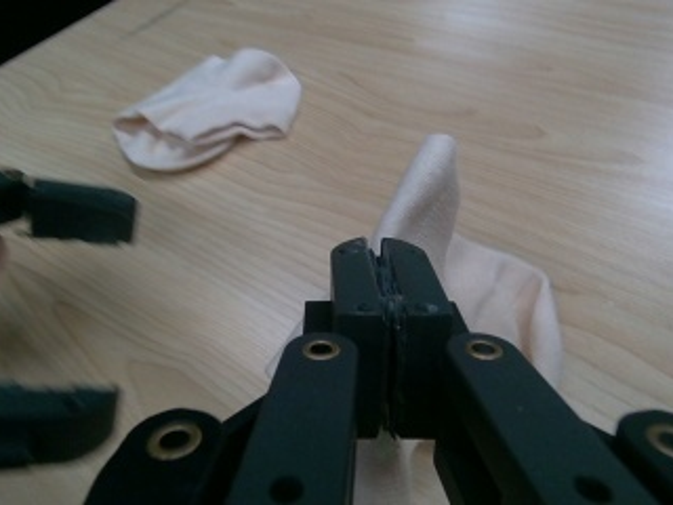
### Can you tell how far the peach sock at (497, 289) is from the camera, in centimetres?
Roughly 19.3 centimetres

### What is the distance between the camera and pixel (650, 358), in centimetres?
Roughly 17.2 centimetres

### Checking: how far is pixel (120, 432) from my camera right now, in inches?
Roughly 7.1 inches

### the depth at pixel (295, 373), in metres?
Roughly 0.065 metres

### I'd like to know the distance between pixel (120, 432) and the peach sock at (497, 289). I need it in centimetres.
Roughly 16.4 centimetres

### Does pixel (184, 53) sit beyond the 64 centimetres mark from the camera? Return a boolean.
False

